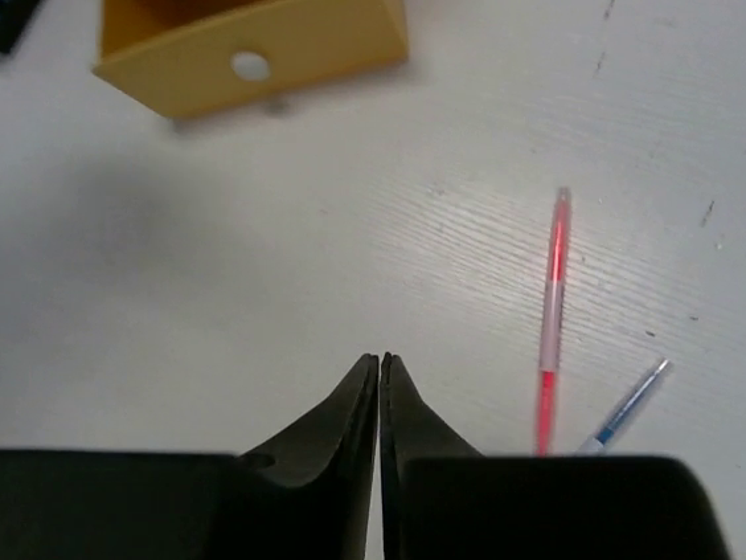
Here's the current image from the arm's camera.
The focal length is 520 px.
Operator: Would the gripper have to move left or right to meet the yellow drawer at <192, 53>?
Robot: left
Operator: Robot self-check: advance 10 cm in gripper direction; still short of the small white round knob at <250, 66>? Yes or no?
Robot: yes
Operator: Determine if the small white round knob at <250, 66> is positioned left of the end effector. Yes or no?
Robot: yes
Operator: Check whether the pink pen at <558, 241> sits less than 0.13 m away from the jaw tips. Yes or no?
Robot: no
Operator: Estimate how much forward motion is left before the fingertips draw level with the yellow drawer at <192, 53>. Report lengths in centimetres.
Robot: 22.5
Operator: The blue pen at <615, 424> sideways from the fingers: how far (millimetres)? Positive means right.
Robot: 114
